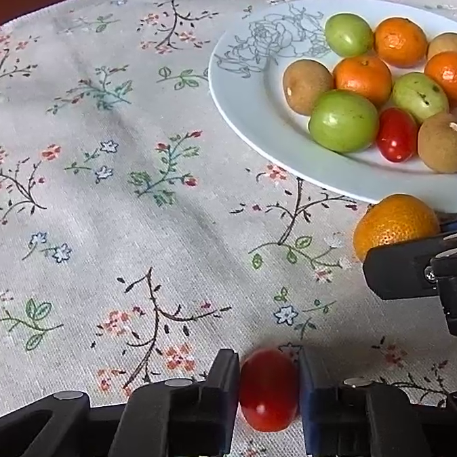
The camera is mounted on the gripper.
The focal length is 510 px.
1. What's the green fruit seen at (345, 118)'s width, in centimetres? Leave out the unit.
3.1
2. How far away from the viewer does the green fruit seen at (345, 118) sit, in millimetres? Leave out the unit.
224
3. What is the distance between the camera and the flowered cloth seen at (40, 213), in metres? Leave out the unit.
0.214
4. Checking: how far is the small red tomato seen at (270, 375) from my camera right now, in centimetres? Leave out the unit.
14.4
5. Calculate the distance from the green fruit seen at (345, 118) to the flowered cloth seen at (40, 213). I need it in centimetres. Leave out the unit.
14.6
